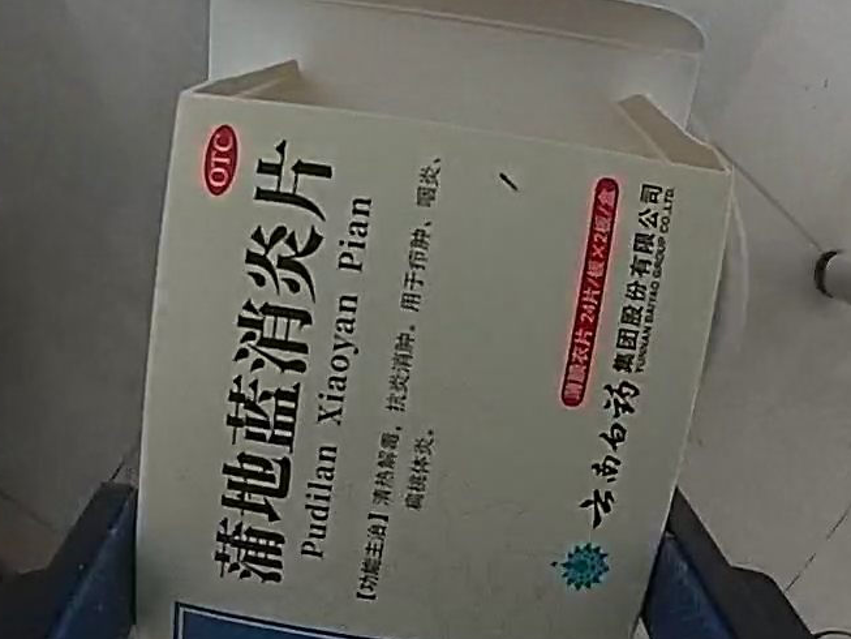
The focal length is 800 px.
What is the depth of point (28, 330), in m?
0.594
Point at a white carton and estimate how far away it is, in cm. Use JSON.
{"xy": [446, 232], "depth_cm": 9.2}
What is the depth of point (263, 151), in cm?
9.2
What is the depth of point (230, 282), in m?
0.093
